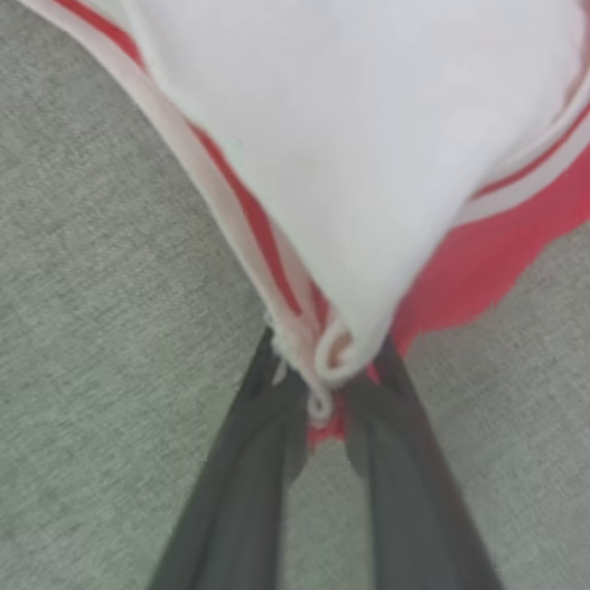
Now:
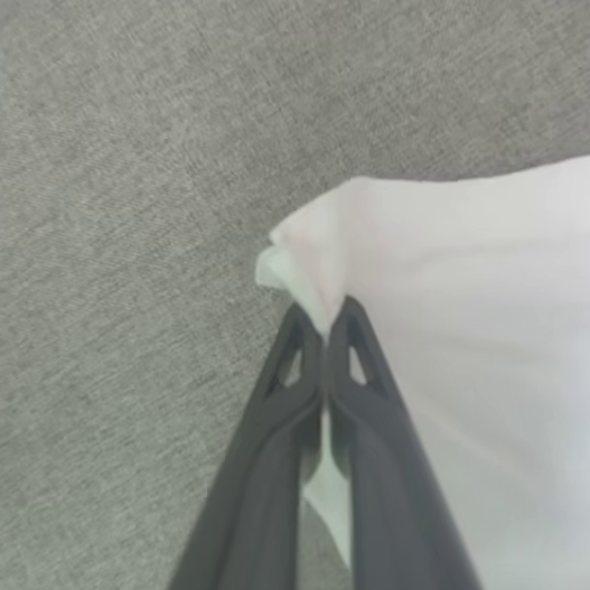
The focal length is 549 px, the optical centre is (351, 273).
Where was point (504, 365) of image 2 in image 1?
out of view
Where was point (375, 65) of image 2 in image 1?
out of view
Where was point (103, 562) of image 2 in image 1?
out of view
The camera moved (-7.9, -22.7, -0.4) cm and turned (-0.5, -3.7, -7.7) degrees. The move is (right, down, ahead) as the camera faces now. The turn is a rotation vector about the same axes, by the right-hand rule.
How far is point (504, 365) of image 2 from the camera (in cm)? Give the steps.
Same point in image 1: out of view, so can't triangulate
Depth ≈ 12.9 cm
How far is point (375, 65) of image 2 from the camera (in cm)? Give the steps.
Same point in image 1: out of view, so can't triangulate
Depth ≈ 12.5 cm
